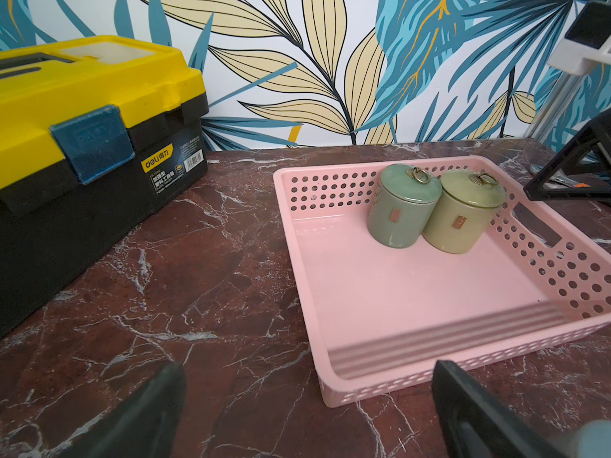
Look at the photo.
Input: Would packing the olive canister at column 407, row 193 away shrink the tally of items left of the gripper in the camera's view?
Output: no
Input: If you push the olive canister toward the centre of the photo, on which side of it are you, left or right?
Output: right
